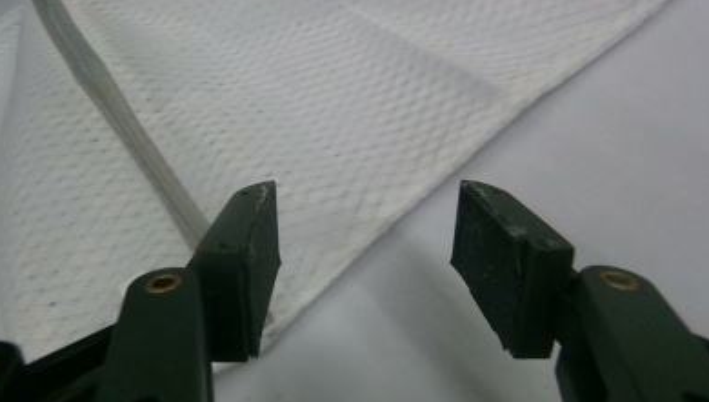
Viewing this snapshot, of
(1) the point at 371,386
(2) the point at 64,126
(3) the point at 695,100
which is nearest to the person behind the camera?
(1) the point at 371,386

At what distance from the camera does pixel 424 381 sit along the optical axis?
0.396 feet

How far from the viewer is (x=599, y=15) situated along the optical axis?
0.183 metres

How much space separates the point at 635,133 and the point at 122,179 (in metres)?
0.212

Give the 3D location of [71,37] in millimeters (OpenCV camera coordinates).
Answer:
(-163, -95, 222)

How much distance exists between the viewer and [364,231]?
0.481 feet

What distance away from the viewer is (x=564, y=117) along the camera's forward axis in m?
0.159

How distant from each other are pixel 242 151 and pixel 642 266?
155mm

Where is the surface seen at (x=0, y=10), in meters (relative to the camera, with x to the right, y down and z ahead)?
(-0.249, -0.135, 0.271)

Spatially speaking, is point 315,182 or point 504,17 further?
point 504,17

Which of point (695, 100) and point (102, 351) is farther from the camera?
point (695, 100)

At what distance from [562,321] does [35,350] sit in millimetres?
152

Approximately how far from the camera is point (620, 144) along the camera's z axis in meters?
0.150

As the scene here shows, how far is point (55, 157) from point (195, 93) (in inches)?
2.77

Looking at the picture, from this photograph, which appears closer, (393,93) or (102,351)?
(102,351)

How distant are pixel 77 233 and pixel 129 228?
22 mm

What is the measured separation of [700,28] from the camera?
0.561ft

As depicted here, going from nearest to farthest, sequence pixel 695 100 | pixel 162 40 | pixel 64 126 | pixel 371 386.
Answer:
pixel 371 386 < pixel 695 100 < pixel 64 126 < pixel 162 40

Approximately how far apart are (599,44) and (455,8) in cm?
6.8

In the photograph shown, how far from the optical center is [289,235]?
0.493ft

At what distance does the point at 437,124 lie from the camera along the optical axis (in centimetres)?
16.7

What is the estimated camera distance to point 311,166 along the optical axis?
0.542 ft

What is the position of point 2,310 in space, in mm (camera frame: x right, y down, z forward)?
(-136, 42, 149)
